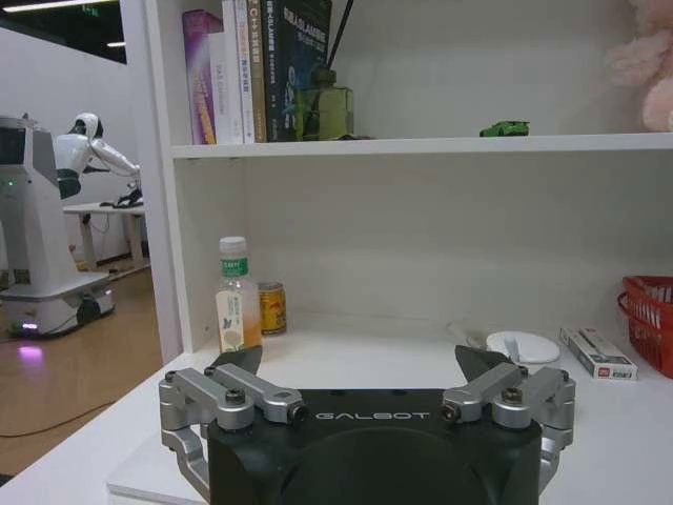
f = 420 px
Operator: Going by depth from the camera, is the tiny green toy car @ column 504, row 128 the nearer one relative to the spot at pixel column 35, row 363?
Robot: yes
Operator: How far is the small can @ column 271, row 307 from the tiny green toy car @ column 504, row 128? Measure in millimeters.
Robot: around 479mm
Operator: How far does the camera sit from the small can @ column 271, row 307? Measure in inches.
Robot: around 29.8in
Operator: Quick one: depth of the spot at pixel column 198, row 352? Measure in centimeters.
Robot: around 71.1cm
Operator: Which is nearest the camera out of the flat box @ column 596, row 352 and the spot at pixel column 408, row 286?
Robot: the flat box @ column 596, row 352
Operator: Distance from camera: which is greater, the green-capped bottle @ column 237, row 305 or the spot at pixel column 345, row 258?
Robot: the spot at pixel column 345, row 258
